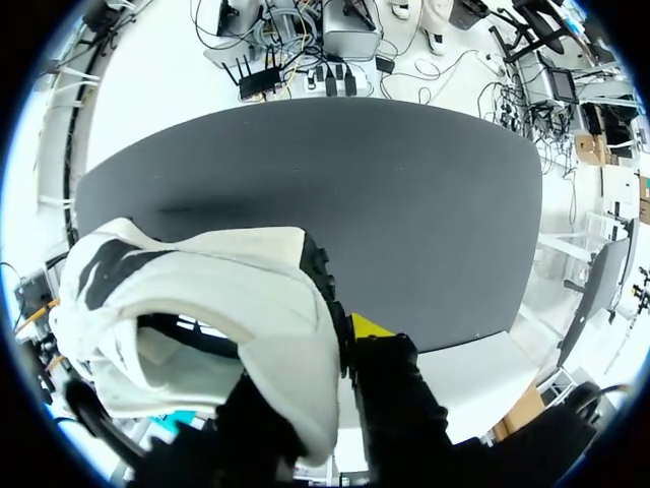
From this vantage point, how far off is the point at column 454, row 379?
24.3 centimeters
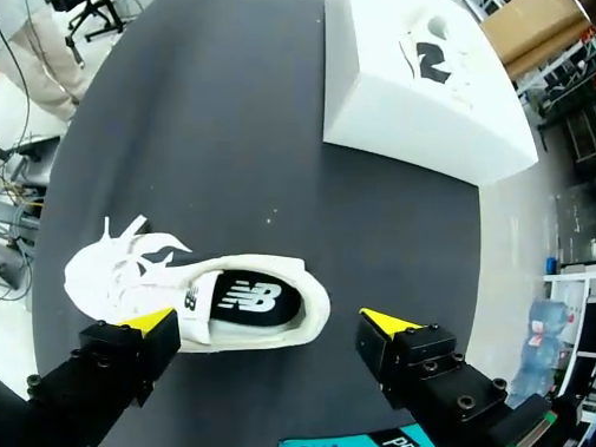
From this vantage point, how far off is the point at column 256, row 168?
29.4 centimeters
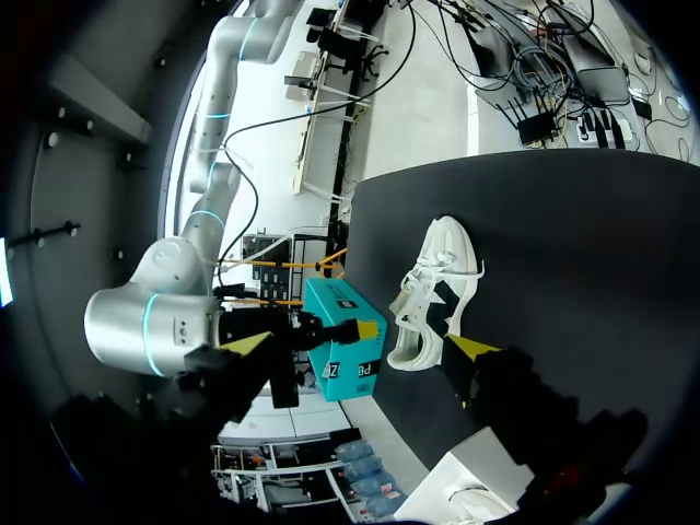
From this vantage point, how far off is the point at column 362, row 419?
233.7 centimeters
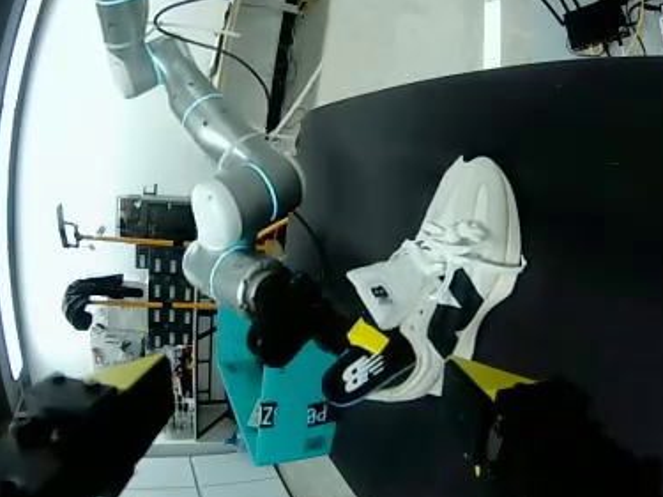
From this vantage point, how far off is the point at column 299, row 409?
61.2 centimeters
